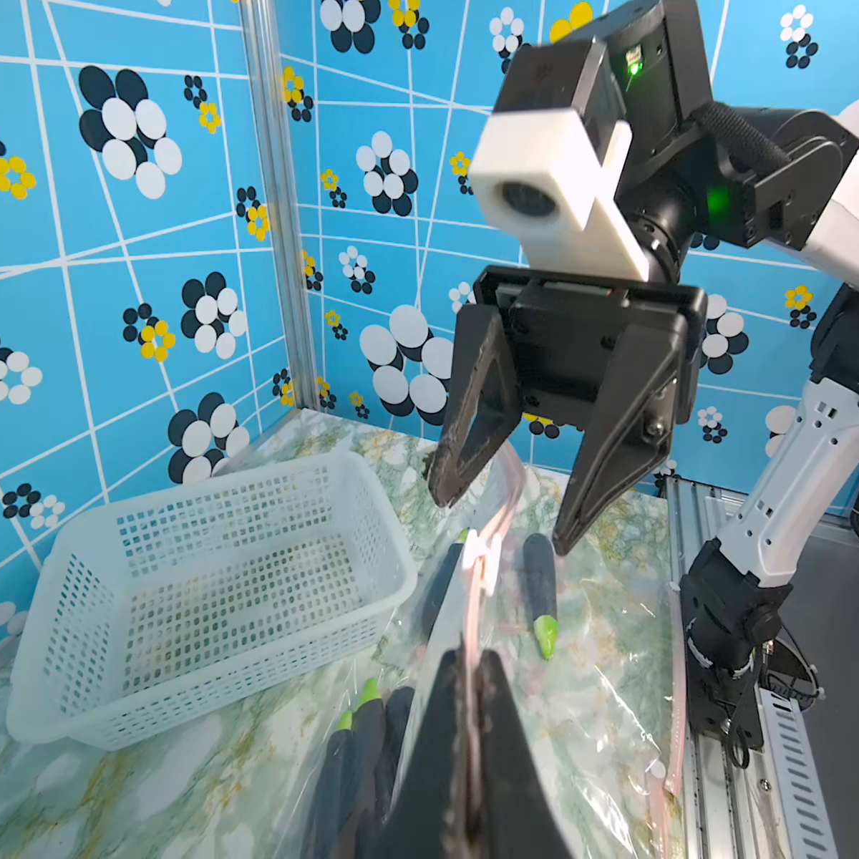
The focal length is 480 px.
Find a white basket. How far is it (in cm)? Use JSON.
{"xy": [217, 585], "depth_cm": 62.0}
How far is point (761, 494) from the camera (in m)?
0.468
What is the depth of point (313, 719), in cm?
49.8
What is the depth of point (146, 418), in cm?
69.1
